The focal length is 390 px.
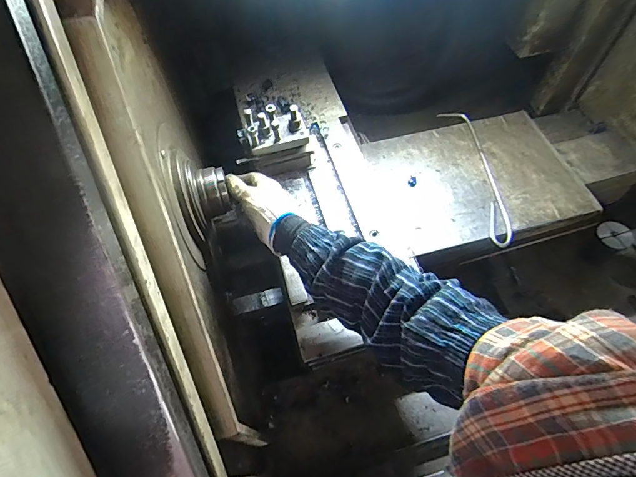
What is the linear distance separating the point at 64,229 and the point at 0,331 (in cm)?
6.4

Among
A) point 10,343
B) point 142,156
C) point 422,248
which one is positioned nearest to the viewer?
point 10,343

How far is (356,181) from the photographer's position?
76.4 centimetres

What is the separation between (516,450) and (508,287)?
0.77m

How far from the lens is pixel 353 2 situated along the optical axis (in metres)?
1.08

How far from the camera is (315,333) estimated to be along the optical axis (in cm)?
56.4

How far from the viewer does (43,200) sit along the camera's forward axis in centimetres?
22.6

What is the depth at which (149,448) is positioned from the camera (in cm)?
28.5

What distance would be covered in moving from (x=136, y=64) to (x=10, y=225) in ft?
1.24

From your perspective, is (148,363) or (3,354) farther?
(148,363)

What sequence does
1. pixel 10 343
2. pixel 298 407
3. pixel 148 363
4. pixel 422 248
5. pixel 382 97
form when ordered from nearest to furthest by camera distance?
pixel 10 343 < pixel 148 363 < pixel 422 248 < pixel 298 407 < pixel 382 97

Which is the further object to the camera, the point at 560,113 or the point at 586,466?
the point at 560,113

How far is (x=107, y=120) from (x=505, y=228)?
0.68 m

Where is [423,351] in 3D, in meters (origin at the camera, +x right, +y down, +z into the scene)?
(0.094, 0.101, 0.346)

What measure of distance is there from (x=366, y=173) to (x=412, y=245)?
6.97 inches

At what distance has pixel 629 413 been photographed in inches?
7.32

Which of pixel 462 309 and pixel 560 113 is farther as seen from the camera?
pixel 560 113

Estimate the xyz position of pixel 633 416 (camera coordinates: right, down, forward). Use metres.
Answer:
(0.150, 0.085, 0.184)

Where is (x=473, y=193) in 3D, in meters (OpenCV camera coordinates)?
(0.311, -0.091, 0.777)

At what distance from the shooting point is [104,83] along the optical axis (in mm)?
303

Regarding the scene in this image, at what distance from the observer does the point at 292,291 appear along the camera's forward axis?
1.888ft

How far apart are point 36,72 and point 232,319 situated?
550mm

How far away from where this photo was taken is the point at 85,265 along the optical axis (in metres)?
0.24
